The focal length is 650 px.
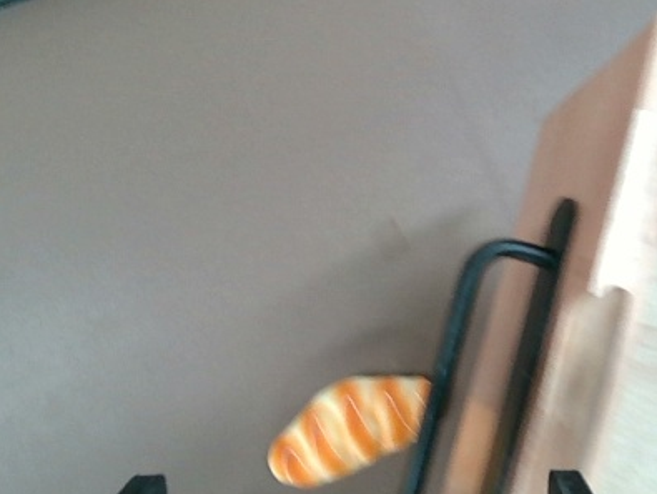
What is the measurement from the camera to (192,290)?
0.51 meters

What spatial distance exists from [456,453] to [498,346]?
53mm

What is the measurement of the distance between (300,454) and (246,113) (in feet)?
0.85

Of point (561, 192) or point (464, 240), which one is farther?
point (464, 240)

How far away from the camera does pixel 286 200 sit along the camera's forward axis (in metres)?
0.51

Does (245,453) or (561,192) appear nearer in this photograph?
(561,192)

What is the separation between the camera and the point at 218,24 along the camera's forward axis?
51.7 centimetres

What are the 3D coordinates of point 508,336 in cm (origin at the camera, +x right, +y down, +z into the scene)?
(7.8, 3.9, 27.3)

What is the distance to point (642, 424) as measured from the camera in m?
0.28

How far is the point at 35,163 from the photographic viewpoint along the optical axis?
0.52 m

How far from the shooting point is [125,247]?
0.51 m

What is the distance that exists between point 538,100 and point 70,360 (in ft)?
1.35

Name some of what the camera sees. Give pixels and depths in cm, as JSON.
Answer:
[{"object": "handle", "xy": [439, 390], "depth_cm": 24.5}]

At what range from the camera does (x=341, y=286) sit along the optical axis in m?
0.50

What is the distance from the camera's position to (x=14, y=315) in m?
0.51

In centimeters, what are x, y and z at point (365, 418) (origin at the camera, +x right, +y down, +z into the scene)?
(2.7, 12.3, 46.5)

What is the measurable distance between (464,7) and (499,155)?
0.12 m
